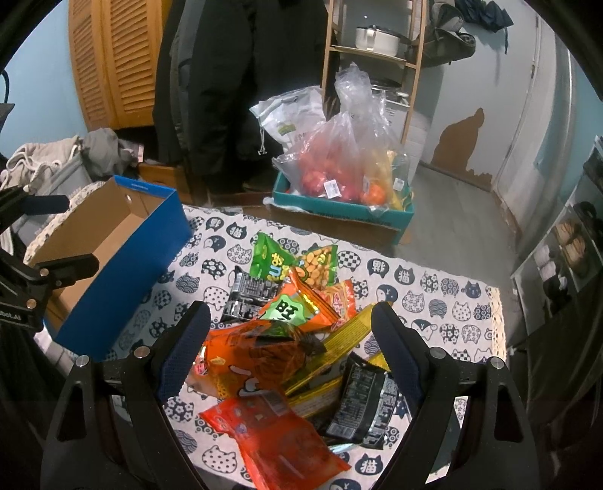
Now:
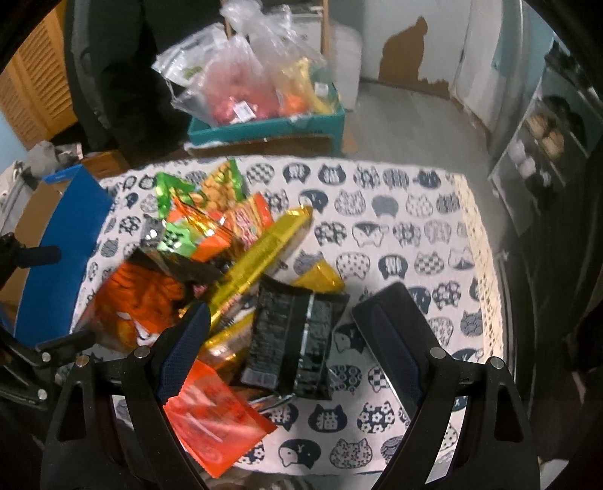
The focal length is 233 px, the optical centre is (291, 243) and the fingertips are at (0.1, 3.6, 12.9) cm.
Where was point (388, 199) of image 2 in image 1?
[441, 303]
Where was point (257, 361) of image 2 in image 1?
[344, 418]
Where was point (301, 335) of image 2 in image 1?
[377, 402]
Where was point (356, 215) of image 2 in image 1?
[416, 312]
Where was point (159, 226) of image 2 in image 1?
[258, 286]
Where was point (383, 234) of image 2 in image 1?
[433, 331]
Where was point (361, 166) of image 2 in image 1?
[427, 273]
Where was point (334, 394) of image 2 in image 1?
[383, 447]
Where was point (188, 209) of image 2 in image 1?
[303, 286]
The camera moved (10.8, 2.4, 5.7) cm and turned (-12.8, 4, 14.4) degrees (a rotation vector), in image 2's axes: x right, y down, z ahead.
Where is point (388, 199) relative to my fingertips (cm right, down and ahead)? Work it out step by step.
Same point in image 1: (441, 303)
Lens distortion: too large to triangulate
Depth by eye ≈ 30.3 cm
Right of the camera ≈ 13.6 cm
Down from the camera ≈ -6.2 cm
Offset = (right, down, depth) − fingertips = (13.6, -6.2, 30.3) − (0.1, 3.6, 12.9) = (13.5, -9.8, 17.4) cm
Between the fingers? no
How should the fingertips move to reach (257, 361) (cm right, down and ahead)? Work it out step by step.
Same point in image 1: (344, 418)
Lens distortion: too large to triangulate
Depth by eye ≈ 17.5 cm
Right of the camera ≈ -2.9 cm
Down from the camera ≈ 9.8 cm
Offset = (right, down, depth) − fingertips = (-2.9, 9.8, 17.5) − (0.1, 3.6, 12.9) = (-3.0, 6.2, 4.6) cm
Between the fingers? no
